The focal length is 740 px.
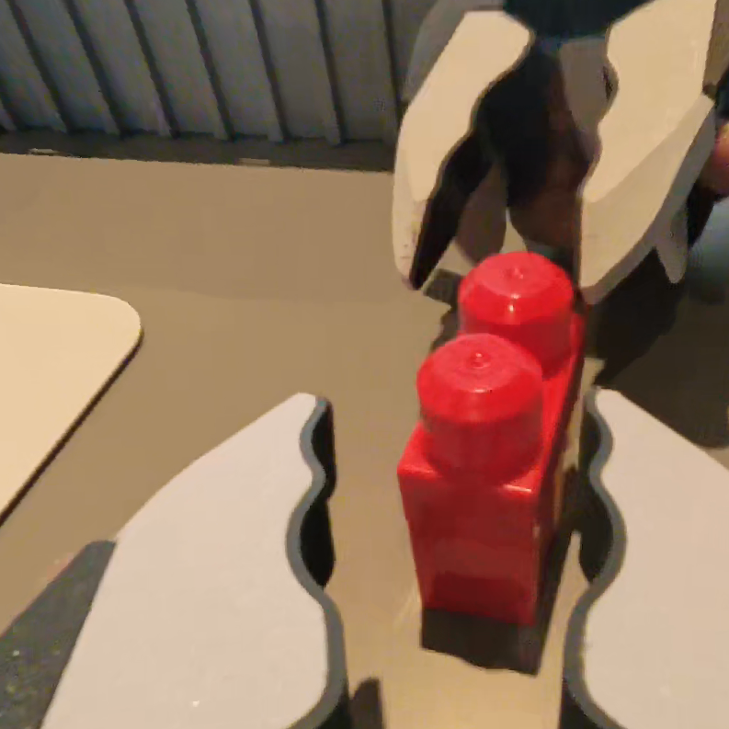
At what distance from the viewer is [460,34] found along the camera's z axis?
0.233 metres

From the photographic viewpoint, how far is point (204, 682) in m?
0.075

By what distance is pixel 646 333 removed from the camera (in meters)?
0.268

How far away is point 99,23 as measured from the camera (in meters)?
0.416

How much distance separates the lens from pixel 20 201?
40.8 centimetres

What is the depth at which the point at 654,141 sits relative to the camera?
0.175 metres

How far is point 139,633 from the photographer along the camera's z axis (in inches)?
3.28
